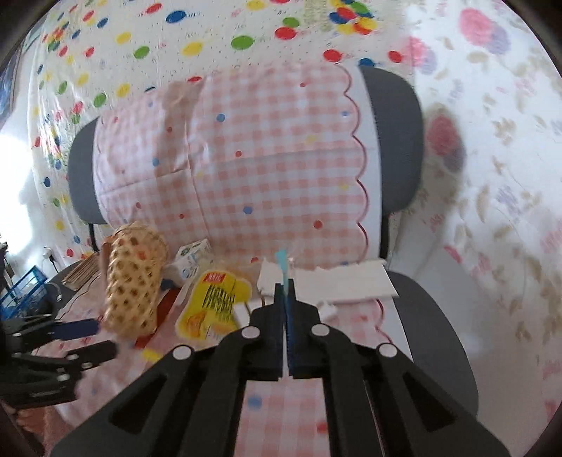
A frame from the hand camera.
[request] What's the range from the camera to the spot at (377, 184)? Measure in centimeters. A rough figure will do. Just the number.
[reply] 31
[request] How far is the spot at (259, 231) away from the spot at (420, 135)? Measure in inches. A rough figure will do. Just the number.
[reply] 13
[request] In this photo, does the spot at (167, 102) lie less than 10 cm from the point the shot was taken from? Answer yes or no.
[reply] No.
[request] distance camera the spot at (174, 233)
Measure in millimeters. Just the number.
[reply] 379
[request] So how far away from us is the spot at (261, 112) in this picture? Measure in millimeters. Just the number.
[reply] 297
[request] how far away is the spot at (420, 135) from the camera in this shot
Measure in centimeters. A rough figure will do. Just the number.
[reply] 27
